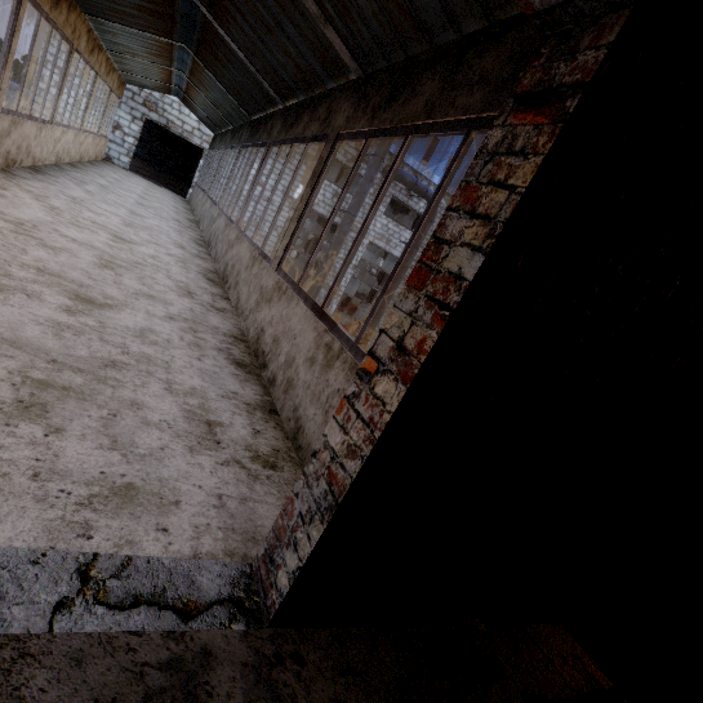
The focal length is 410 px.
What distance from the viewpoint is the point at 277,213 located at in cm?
524

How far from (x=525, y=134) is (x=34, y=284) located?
364 cm

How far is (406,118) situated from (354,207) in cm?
1747

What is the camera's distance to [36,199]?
5.67 meters

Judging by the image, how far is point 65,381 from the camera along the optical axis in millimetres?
2294

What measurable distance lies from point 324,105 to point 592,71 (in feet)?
14.8

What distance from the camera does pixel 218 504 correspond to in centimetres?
201

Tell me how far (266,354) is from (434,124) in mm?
2347

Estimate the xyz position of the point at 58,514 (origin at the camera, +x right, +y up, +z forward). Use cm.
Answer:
(-113, -63, 153)

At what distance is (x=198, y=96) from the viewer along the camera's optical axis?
12.5 meters

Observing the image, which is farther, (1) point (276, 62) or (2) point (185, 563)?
(1) point (276, 62)

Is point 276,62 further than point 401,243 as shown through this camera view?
No

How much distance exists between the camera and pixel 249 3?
15.6 feet

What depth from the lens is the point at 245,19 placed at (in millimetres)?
5231

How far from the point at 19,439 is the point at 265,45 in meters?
5.70

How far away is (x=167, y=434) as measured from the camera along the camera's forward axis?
7.61ft

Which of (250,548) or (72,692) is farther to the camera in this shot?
(250,548)

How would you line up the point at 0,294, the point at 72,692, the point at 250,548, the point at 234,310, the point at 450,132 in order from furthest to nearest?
the point at 234,310 → the point at 0,294 → the point at 450,132 → the point at 250,548 → the point at 72,692

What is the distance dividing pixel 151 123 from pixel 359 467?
3795 cm

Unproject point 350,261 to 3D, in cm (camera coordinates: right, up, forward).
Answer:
(-2, 68, 319)

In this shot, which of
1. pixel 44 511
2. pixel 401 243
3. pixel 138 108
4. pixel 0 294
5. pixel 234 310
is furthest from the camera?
pixel 401 243

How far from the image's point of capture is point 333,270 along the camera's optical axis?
22.0m

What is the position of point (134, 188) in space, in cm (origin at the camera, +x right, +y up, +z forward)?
(-661, 491, 1242)
